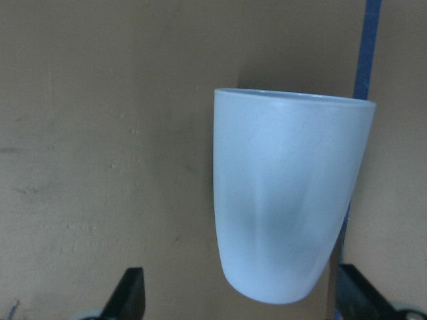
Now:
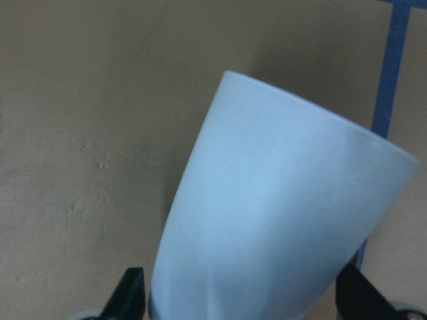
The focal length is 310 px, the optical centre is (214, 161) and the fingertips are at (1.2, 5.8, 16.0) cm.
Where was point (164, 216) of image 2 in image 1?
[186, 173]
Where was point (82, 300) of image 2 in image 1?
[120, 243]
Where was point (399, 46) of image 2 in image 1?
[374, 25]
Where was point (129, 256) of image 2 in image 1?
[157, 206]
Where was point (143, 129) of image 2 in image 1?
[165, 100]
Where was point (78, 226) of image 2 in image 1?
[116, 182]
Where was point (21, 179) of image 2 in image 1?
[69, 144]
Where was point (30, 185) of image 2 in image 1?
[76, 148]
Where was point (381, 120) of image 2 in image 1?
[361, 88]
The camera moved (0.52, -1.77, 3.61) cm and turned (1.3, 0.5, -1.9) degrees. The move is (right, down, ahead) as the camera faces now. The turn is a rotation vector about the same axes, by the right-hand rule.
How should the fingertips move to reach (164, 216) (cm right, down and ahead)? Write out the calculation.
Match in image 1: (186, 173)
Lens distortion: small
Corrected for the turn = (186, 173) rotated by (-1.3, -0.5, 1.9) degrees = (183, 179)
Disparity in y = 179 − 216 = -37 px
Pixels from centre = 179 − 161 = 18 px
Depth = (focal length × move down − pixels from centre × move ahead) ÷ disparity = (310 × (-1.77) − 18 × 3.61) ÷ (-37) = (-548.7 − 64.98) ÷ (-37) = -613.68 ÷ (-37) = 16.6 cm
Right of the camera = (x − centre x) × depth ÷ focal length = (164 − 214) × 16.6 ÷ 310 = -2.7 cm
Down from the camera = (y − centre y) × depth ÷ focal length = (216 − 161) × 16.6 ÷ 310 = 2.9 cm
Offset = (right, down, depth) − fingertips = (-2.7, 2.9, 16.6) − (1.2, 5.8, 16.0) = (-3.9, -2.9, 0.6) cm
Between the fingers? no
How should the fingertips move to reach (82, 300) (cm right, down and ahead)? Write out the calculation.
Match in image 1: (120, 243)
Lens distortion: small
Corrected for the turn = (120, 243) rotated by (-1.3, -0.5, 1.9) degrees = (114, 248)
Disparity in y = 248 − 300 = -52 px
Pixels from centre = 248 − 161 = 87 px
Depth = (focal length × move down − pixels from centre × move ahead) ÷ disparity = (310 × (-1.77) − 87 × 3.61) ÷ (-52) = (-548.7 − 314.07) ÷ (-52) = -862.77 ÷ (-52) = 16.6 cm
Right of the camera = (x − centre x) × depth ÷ focal length = (82 − 214) × 16.6 ÷ 310 = -7.1 cm
Down from the camera = (y − centre y) × depth ÷ focal length = (300 − 161) × 16.6 ÷ 310 = 7.4 cm
Offset = (right, down, depth) − fingertips = (-7.1, 7.4, 16.6) − (1.2, 5.8, 16.0) = (-8.3, 1.6, 0.6) cm
Between the fingers? no
